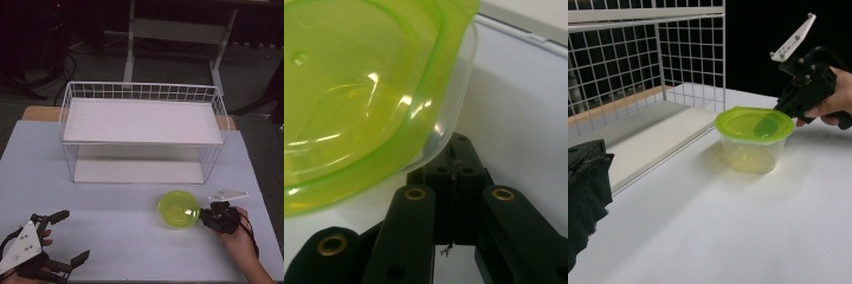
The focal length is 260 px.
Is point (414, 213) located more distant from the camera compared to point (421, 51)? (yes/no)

no

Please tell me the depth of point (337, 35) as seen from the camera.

17.1 cm

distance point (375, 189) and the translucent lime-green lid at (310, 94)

7.9 cm

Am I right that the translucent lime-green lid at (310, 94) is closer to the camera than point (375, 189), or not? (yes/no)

no

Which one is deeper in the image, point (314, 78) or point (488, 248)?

point (314, 78)

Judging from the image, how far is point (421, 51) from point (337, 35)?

6.2 cm

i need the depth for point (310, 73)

15.9 cm

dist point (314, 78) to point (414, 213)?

12.7 cm

